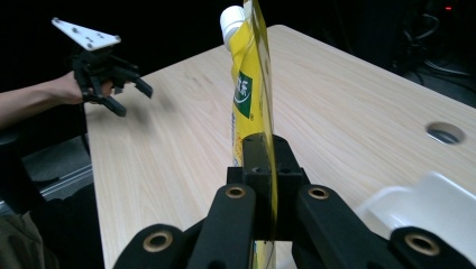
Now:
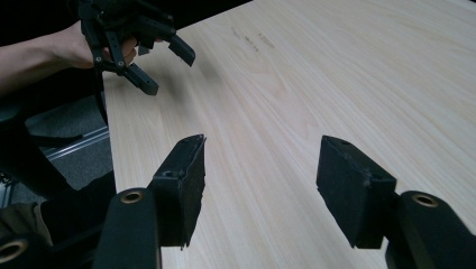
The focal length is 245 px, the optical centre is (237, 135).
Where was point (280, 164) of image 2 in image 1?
[209, 155]
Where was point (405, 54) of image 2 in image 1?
[296, 83]
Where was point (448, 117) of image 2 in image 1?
[314, 117]
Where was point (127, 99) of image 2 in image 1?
[104, 125]
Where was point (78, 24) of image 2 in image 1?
[71, 73]
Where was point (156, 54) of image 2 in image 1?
[127, 93]
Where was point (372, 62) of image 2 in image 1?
[275, 89]
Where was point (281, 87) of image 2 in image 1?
[214, 109]
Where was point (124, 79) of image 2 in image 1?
[102, 109]
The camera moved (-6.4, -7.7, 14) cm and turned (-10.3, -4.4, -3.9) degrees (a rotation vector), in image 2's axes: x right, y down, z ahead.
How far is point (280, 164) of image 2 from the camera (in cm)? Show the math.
Same point in image 1: (209, 155)
Lens distortion: small
With the camera's turn undone = (209, 155) rotated by (10.3, 4.4, 3.9) degrees = (228, 110)
Shift in y = 110 - 164 = -54 px
Pixels from centre = 110 - 135 = -25 px
Depth = (focal length * move down - pixels from centre * move ahead) / shift = (245 * (-7.7) - (-25) * 14) / (-54) = (-1886.5 - (-350)) / (-54) = -1536.5 / (-54) = 28.5 cm
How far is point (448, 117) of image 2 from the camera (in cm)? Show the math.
Same point in image 1: (314, 117)
Lens distortion: small
With the camera's turn undone = (314, 117) rotated by (10.3, 4.4, 3.9) degrees = (340, 77)
Shift in x = 340 - 448 = -108 px
Pixels from centre = 340 - 237 = 103 px
Depth = (focal length * move right - pixels from centre * move ahead) / shift = (245 * (-6.4) - 103 * 14) / (-108) = (-1568 - 1442) / (-108) = -3010 / (-108) = 27.9 cm
